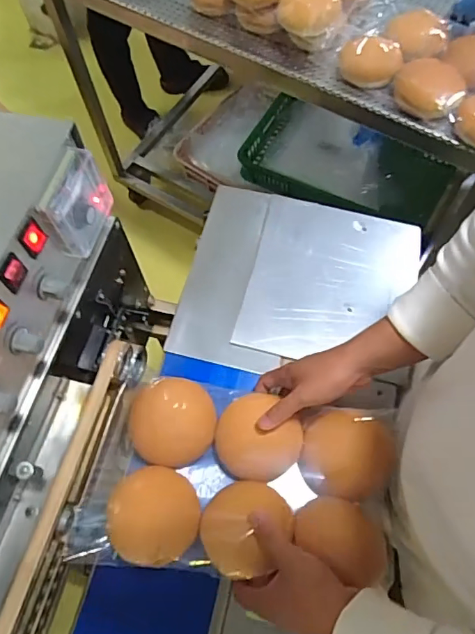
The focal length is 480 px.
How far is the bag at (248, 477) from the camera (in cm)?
53.2
